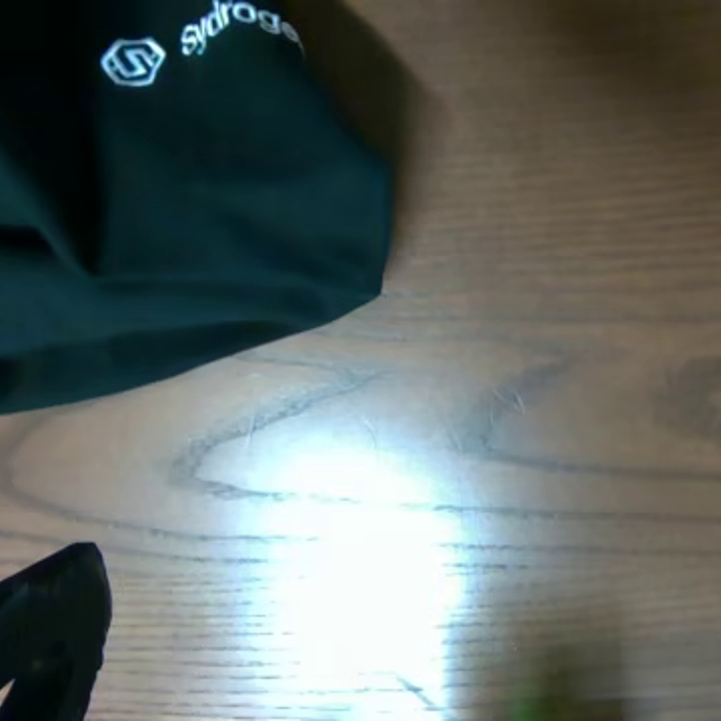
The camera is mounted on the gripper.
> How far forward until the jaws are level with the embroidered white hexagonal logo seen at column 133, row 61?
7.5 in or so.
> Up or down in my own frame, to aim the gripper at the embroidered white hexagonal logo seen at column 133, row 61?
It's up.
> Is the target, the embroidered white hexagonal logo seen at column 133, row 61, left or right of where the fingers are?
From what I can see, left.
